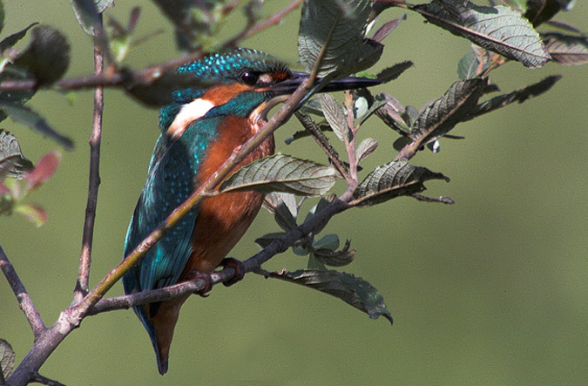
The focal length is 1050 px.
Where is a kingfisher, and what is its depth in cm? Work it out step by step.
Location: (193, 163)
Endpoints: (159, 372), (256, 50)
Apparent size = √((256 - 159)² + (372 - 50)²) = 336 px
Real size ≈ 11.8 cm
Depth = focal length × real size / apparent size = 1050 × 11.8 / 336 = 36.9 cm
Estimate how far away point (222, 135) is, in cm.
37.2
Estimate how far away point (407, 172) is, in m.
0.291
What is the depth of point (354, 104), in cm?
32.8
